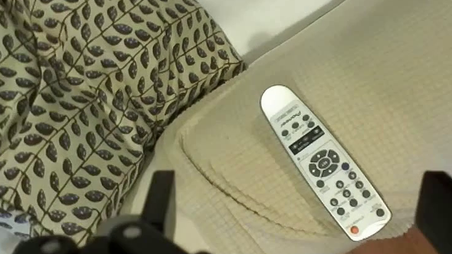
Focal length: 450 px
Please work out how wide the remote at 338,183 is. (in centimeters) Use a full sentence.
The width of the remote at 338,183 is 4 cm.

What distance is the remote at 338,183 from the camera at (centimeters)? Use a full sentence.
The distance between the lens and the remote at 338,183 is 42 cm.

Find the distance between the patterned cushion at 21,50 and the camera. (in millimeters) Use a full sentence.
The z-distance from the camera to the patterned cushion at 21,50 is 503 mm.

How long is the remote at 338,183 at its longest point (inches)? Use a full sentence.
The actual length of the remote at 338,183 is close to 7 in.

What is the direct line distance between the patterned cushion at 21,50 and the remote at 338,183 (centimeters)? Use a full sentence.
Taking depth into account, the patterned cushion at 21,50 and the remote at 338,183 are 37 cm apart.

